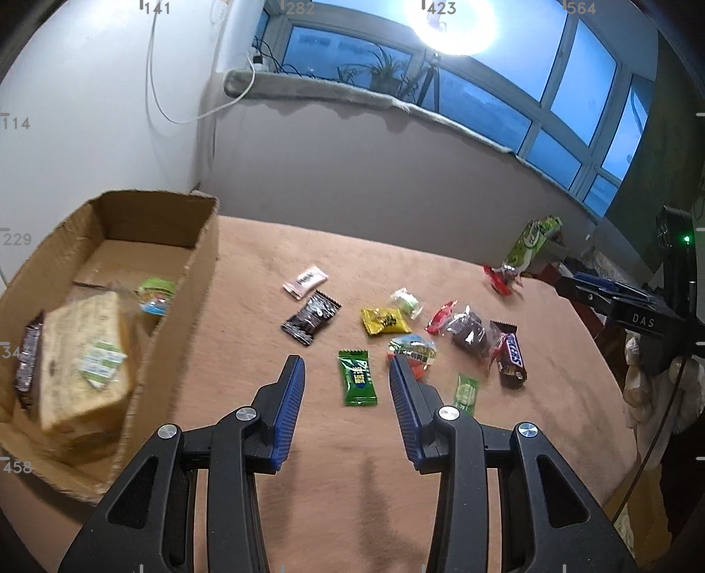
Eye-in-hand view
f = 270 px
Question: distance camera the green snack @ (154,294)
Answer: 17.2 cm

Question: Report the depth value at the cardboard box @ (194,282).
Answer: 17.6 cm

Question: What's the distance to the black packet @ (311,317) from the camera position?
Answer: 22.6 cm

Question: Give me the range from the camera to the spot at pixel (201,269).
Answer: 19.1 cm

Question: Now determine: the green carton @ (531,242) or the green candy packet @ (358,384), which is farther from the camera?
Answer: the green carton

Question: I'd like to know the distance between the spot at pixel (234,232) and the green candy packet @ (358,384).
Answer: 22.1 cm

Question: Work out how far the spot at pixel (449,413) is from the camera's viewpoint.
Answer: 7.5 cm

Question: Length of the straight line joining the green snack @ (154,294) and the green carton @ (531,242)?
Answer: 106.8 cm

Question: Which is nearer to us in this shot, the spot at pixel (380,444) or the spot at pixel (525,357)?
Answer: the spot at pixel (380,444)

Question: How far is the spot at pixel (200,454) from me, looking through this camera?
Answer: 6.1 cm

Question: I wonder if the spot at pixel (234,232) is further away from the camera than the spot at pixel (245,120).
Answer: no

